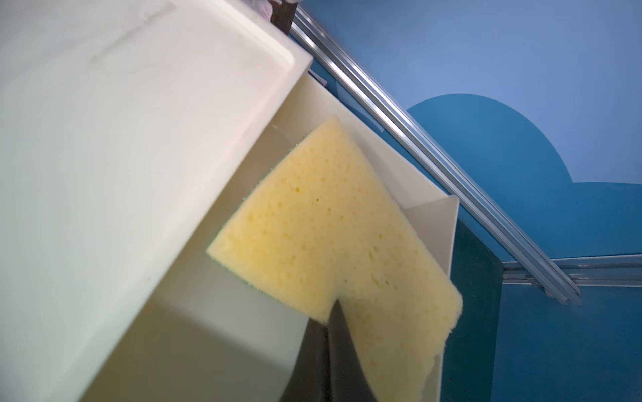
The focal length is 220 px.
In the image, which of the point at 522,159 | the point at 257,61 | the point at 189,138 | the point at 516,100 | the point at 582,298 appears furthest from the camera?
the point at 582,298

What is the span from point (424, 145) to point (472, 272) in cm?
26.9

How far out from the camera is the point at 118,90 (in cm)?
8.6

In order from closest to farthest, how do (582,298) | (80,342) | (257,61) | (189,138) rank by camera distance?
1. (80,342)
2. (189,138)
3. (257,61)
4. (582,298)

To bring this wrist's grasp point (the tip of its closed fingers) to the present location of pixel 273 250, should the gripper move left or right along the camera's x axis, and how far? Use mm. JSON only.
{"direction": "left", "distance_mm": 18}

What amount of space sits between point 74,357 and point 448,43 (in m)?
0.424

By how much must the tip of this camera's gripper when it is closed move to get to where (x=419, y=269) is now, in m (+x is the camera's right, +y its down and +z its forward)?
(0.053, -0.011, 0.026)

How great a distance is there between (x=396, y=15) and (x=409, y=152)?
20.9 cm

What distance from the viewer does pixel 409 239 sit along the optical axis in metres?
0.122

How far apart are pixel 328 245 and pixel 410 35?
0.359m

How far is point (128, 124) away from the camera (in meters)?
0.084

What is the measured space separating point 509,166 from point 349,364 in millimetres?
446

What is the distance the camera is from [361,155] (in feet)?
0.391

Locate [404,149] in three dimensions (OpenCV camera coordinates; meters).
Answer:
(0.164, -0.076, 0.443)

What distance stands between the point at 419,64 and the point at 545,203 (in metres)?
0.303

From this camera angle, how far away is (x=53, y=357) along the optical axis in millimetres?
61

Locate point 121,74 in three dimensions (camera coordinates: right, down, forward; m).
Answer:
(-0.079, -0.043, 0.088)

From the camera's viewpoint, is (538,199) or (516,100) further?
(538,199)

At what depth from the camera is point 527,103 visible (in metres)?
0.312

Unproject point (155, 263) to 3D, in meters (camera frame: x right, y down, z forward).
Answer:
(-0.056, 0.023, 0.076)

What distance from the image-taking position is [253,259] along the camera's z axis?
77 millimetres

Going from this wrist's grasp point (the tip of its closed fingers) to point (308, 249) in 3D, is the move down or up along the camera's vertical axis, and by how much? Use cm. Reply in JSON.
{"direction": "up", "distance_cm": 2.9}

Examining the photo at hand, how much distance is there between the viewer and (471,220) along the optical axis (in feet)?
1.565

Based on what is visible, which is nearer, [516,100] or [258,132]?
[258,132]

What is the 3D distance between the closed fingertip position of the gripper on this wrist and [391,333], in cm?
3.5

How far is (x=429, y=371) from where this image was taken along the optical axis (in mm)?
115

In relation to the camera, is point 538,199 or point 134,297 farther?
point 538,199
